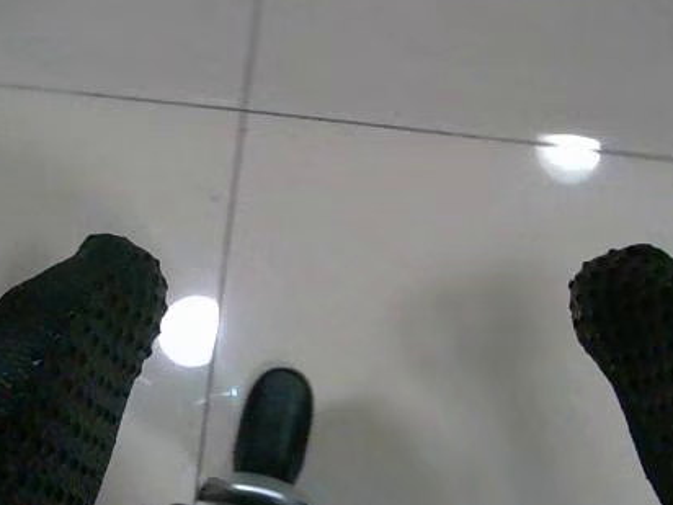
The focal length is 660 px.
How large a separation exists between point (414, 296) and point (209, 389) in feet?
0.683

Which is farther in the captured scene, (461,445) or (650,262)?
(461,445)

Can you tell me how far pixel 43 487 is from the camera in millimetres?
66

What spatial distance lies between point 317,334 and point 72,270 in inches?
21.41

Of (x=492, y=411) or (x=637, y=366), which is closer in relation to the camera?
(x=637, y=366)

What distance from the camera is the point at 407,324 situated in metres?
0.626

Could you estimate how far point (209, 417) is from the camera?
614 mm

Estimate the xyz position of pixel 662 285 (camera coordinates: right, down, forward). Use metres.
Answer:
(0.041, 0.004, 0.084)

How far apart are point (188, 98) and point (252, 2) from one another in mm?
119

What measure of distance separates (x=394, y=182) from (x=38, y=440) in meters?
0.587

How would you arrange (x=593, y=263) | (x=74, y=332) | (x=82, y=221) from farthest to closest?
(x=82, y=221), (x=593, y=263), (x=74, y=332)

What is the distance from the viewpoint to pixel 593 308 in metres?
0.096

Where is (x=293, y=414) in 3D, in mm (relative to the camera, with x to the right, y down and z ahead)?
(-40, 146, 611)

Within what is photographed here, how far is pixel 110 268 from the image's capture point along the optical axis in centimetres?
8.5

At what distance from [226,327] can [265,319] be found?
0.038 m

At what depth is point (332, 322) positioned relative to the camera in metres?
0.623

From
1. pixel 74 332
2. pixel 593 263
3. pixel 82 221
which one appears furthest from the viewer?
pixel 82 221

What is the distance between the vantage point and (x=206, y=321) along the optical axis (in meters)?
0.626

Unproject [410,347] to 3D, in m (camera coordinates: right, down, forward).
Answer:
(0.069, 0.088, 0.628)

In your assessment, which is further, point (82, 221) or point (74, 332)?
point (82, 221)

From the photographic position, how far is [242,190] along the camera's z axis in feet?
2.069

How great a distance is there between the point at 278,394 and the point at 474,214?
0.252 m

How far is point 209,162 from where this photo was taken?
24.92 inches
